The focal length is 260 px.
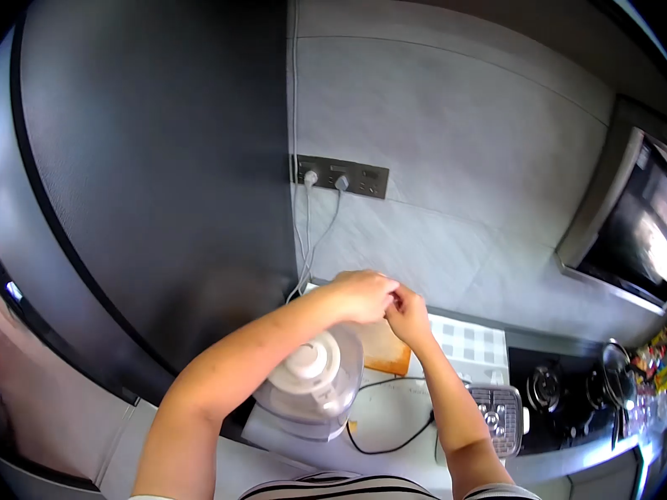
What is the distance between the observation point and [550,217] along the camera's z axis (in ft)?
1.636

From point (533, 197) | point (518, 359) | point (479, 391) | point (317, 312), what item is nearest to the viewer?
point (317, 312)

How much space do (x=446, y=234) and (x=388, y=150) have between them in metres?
0.285

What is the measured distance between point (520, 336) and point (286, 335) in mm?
946

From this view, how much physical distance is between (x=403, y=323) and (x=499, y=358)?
25.26 inches

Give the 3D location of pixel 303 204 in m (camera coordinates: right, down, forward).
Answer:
(-0.085, -0.129, 0.725)

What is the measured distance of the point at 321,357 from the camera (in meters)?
0.361

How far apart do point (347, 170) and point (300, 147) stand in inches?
5.26

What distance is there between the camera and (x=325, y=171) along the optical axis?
0.646m

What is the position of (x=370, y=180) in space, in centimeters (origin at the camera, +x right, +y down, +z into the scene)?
(9.3, -17.4, 62.6)

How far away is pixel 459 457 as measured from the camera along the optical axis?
0.875 ft

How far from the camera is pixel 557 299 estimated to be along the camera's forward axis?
652mm

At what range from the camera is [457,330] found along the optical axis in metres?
0.825

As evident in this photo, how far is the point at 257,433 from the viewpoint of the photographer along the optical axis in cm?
55.5

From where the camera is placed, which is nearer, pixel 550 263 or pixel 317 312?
pixel 317 312

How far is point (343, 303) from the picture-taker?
0.297 metres

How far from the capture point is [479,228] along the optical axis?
620 millimetres

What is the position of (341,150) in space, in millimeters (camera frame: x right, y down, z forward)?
(19, -240, 592)

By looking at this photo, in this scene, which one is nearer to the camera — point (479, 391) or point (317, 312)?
point (317, 312)

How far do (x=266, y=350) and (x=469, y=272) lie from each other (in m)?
0.677

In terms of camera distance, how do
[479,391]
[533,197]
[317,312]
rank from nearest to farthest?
[317,312] → [533,197] → [479,391]

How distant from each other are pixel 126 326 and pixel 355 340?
0.369 m
